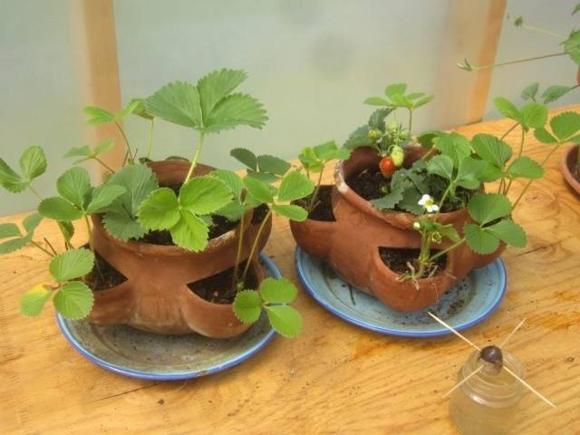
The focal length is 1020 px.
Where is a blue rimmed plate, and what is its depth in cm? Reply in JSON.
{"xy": [165, 348], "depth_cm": 101.2}
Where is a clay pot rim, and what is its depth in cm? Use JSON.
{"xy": [172, 248], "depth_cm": 93.5}
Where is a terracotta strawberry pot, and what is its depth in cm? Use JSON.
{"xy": [381, 232], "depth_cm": 102.9}
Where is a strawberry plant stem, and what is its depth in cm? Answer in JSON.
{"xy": [238, 251], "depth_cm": 96.6}
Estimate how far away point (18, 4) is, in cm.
124.5
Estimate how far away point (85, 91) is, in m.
1.348
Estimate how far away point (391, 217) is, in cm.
100.9
